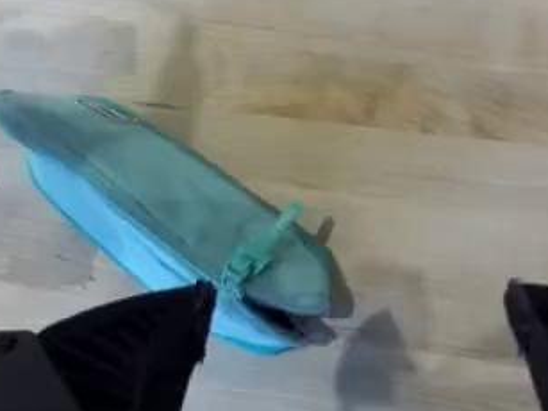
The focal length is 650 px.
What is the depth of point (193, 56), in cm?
45.6
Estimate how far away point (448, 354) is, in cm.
39.6
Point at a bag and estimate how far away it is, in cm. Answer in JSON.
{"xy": [161, 217], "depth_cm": 33.6}
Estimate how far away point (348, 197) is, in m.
0.42
